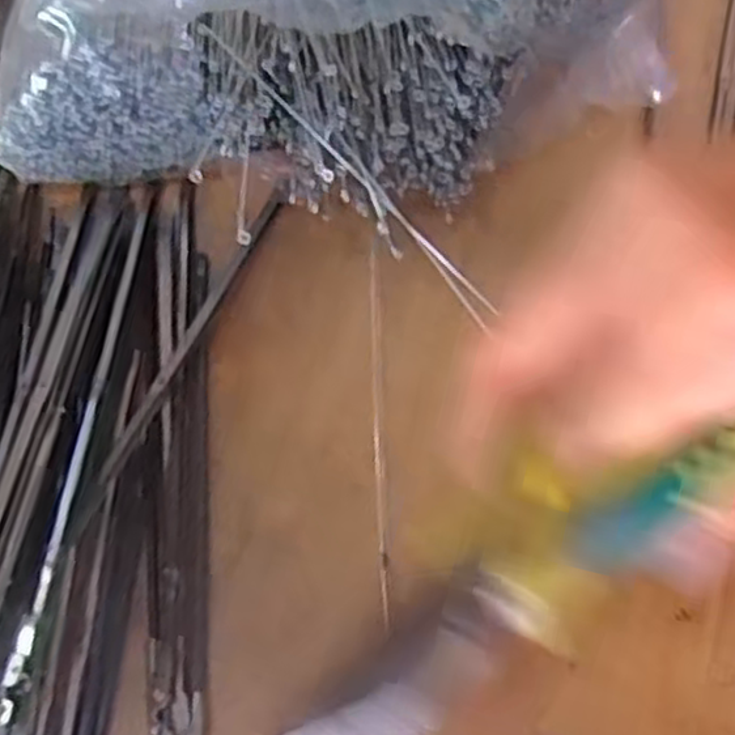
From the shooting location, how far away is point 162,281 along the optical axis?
324mm

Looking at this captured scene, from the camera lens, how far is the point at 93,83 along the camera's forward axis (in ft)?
0.97

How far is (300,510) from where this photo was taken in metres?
0.29

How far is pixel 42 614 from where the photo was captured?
0.25 m

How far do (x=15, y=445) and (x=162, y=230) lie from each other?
0.307ft

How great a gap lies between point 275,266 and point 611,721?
0.17m

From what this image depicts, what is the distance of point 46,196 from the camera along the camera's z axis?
0.34m

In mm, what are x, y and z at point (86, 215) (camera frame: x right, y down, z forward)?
(-101, -55, 341)

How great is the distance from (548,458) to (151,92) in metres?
0.18

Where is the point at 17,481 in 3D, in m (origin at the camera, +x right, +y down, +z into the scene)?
(-0.100, 0.032, 0.275)

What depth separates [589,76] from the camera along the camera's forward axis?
0.33 meters

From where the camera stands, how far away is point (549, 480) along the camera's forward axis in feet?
0.62

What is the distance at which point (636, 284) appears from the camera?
0.18m

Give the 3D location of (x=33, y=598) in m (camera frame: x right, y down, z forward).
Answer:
(-0.088, 0.061, 0.255)

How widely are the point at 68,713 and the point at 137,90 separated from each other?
0.606 ft

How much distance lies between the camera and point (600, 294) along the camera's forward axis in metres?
0.19
